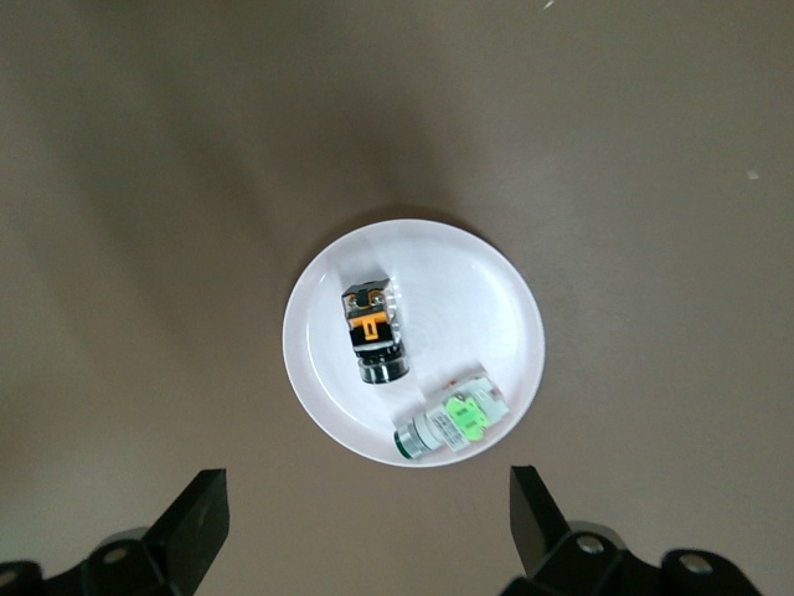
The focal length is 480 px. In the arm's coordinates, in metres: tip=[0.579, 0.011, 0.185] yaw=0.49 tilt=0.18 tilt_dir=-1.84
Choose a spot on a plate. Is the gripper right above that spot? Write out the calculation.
Plate: pixel (467, 309)
Where the gripper would land: (415, 319)
Offset right in the image ≈ 0.036 m
Offset up in the image ≈ 0.009 m
Image right, in the arm's axes = (cos(yaw), sin(yaw)) = (cos(0.49), sin(0.49)) = (0.882, 0.471)
Image up, in the arm's axes = (-sin(yaw), cos(yaw)) = (-0.471, 0.882)
Move = offset right * image right + offset up * image up = 0.036 * (0.882, 0.471) + 0.009 * (-0.471, 0.882) = (0.028, 0.025) m
Target = tip + move = (0.579, 0.011) + (0.028, 0.025) = (0.607, 0.036) m
Distance to move = sqrt(0.028^2 + 0.025^2) = 0.038 m
Lined up (within 0.02 m)? 0.038 >= 0.02, so no
